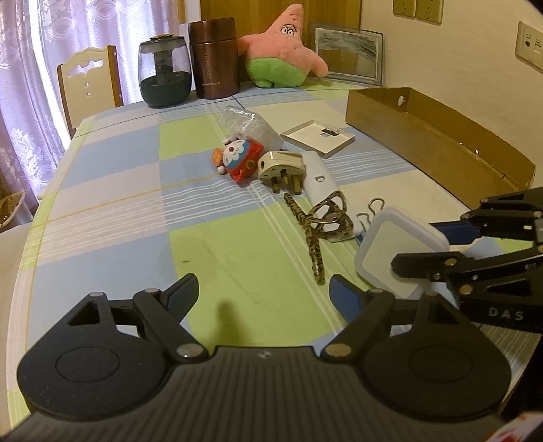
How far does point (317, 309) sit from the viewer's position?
182 mm

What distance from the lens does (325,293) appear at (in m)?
0.192

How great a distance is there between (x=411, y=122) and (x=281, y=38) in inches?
14.73

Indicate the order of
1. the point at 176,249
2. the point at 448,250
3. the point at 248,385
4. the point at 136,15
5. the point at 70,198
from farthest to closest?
the point at 136,15
the point at 70,198
the point at 176,249
the point at 448,250
the point at 248,385

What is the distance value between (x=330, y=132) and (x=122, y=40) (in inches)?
52.57

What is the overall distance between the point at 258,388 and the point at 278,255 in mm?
174

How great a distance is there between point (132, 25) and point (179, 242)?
4.597 ft

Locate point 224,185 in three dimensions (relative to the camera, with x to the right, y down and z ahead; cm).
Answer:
(-4.6, -3.5, 29.2)

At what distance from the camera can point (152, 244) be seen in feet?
0.741

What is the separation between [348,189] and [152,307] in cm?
25.4

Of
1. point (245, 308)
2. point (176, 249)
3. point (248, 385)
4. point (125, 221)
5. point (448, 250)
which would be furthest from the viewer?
point (125, 221)

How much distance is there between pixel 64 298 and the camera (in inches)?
6.80

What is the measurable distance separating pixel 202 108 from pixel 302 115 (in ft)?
0.674

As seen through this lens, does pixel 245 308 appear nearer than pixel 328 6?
Yes

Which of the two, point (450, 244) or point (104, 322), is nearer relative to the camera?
point (104, 322)

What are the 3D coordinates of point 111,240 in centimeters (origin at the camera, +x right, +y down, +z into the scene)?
(-15.8, 2.6, 22.7)

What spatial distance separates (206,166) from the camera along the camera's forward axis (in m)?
0.322

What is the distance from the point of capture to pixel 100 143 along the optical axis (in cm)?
38.7

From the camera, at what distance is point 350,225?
23.2cm

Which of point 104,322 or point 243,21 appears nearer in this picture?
point 104,322

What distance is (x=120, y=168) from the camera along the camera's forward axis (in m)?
0.324

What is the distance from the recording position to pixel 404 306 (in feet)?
0.276

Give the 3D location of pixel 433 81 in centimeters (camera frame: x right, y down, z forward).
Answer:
(42.9, -33.9, 46.7)
